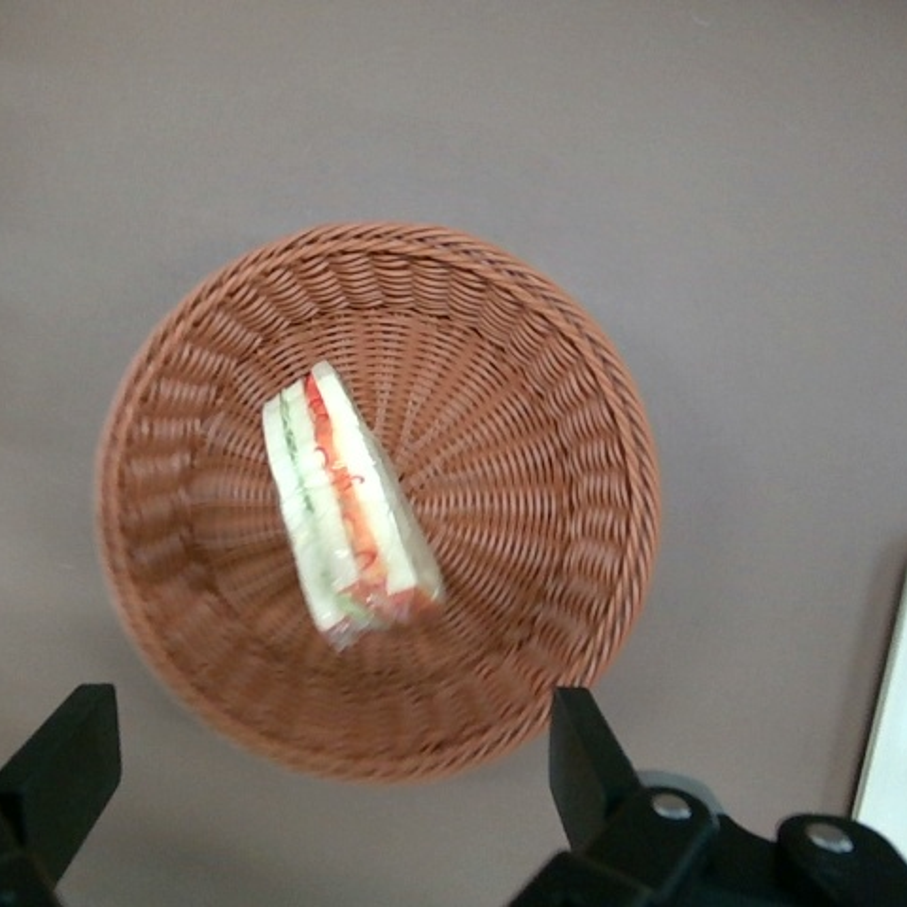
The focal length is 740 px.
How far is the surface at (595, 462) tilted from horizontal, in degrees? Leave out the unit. 65
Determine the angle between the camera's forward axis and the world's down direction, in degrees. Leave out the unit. 4
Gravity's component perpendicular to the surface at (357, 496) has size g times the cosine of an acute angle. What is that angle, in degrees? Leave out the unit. 37
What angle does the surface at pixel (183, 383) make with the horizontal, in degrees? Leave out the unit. 59
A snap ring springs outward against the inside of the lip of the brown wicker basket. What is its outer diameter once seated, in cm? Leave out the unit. 27.3
